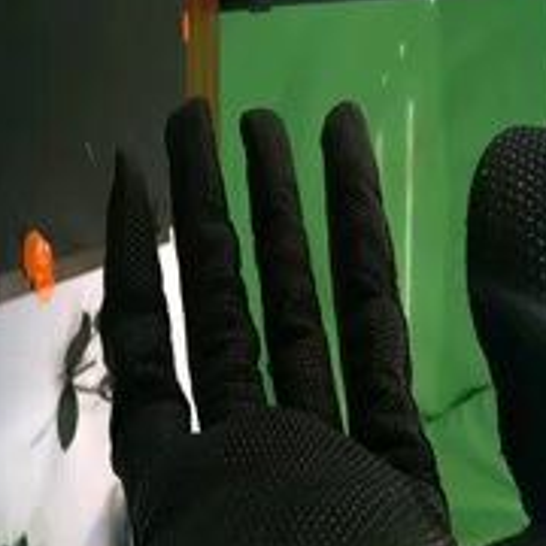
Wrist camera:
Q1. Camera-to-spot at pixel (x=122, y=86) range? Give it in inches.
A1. 9.4

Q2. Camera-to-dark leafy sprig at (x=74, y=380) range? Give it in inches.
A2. 7.6

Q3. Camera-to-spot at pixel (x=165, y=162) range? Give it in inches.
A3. 12.1

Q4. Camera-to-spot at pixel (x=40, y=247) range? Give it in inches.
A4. 6.7

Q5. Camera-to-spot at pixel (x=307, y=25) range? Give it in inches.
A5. 50.4

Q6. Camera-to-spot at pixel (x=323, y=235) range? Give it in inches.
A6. 52.6

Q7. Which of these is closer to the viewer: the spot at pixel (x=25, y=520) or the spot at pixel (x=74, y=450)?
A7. spot at pixel (x=25, y=520)

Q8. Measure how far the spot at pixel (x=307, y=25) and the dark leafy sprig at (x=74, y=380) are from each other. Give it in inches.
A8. 49.1

